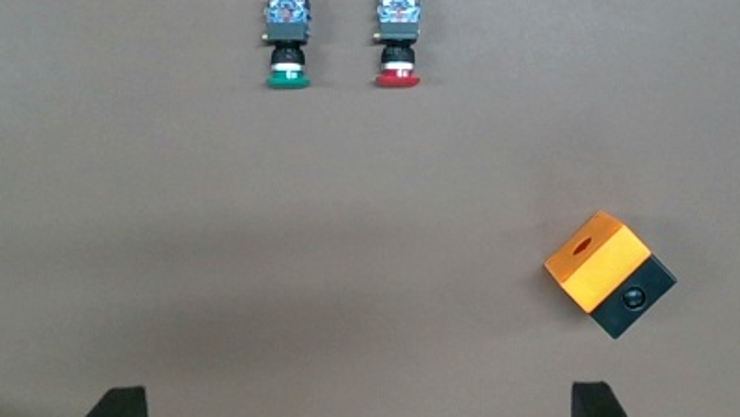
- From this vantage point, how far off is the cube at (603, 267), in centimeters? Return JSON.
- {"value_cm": 58.1}
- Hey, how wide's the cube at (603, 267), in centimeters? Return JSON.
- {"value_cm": 9.0}
